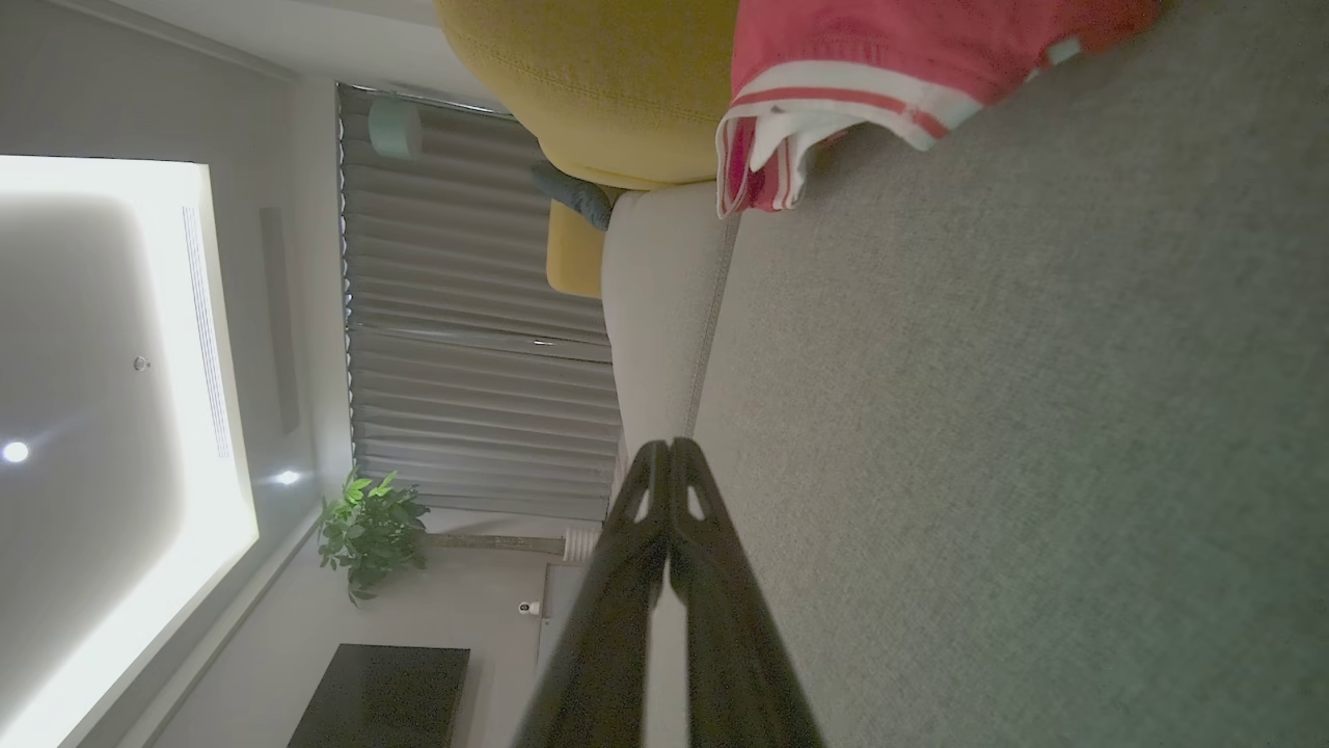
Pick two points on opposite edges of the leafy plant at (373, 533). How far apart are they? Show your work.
Actual span ≈ 73.9 cm
Endpoints: (368, 598), (377, 485)
Apparent span = √((377 − 368)² + (598 − 485)²) = 113 px
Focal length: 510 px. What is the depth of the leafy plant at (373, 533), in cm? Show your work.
Distance = focal length × actual span ÷ apparent span = 510 × 73.9 ÷ 113 = 333.5 cm
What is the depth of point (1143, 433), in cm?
10.6
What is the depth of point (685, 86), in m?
0.480
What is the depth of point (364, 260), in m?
3.516
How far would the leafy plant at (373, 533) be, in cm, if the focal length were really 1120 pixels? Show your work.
Distance = focal length × actual span ÷ apparent span = 1120 × 73.9 ÷ 113 = 732.5 cm
